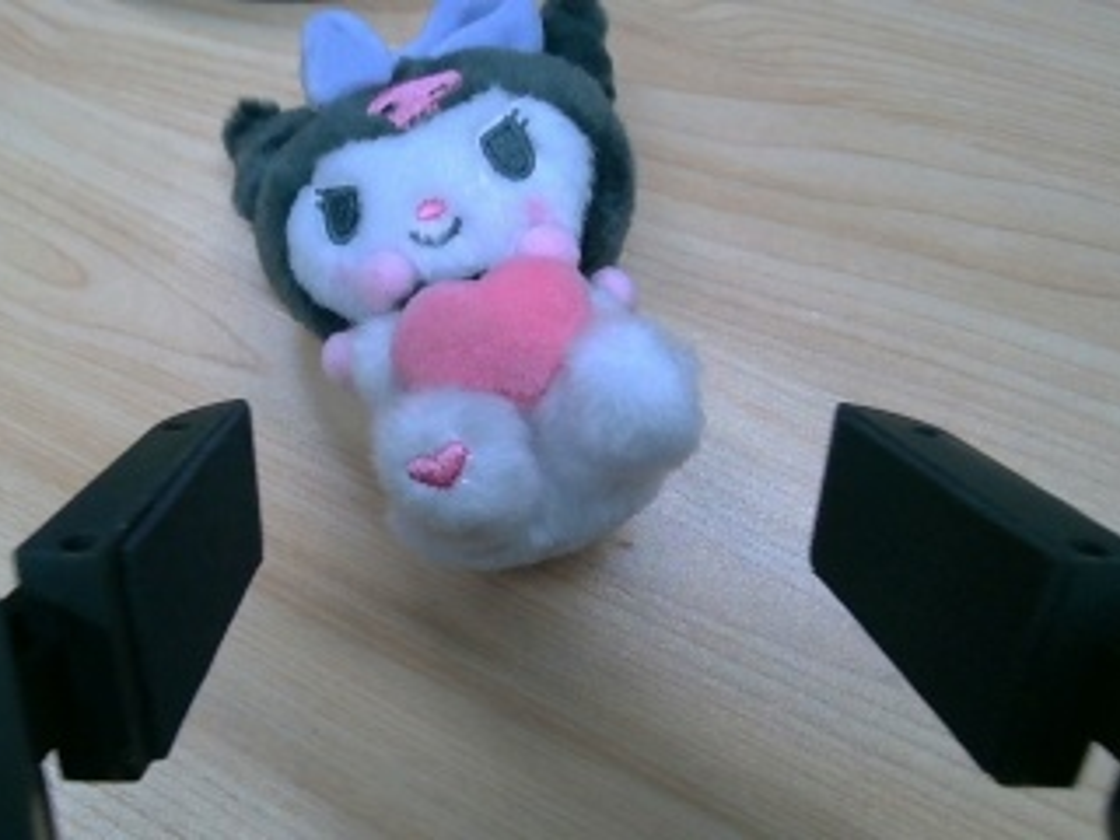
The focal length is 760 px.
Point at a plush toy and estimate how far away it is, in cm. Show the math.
Position in the image: (435, 187)
Opposite edges: (302, 320), (620, 236)
Span in the image = sqrt((620 - 302)^2 + (320 - 236)^2) = 329 px
True span: about 6.1 cm
Distance from the camera = focal length * true span / span in the image = 760 * 6.1 / 329 = 14.1 cm
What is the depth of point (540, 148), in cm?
13.0
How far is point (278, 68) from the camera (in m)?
0.204
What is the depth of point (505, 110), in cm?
13.1
